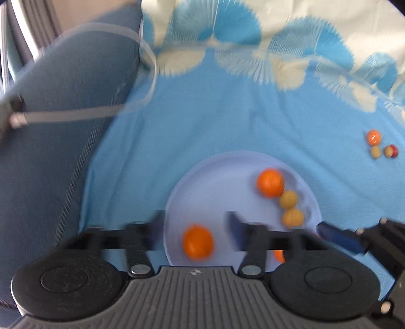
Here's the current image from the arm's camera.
Q: Please check if the big orange @ <198, 241>'s width goes beyond 5 cm.
A: nope
Q: Seen from the camera, which is farther off, the pale lilac plate @ <228, 177> or the big orange @ <198, 241>?
A: the pale lilac plate
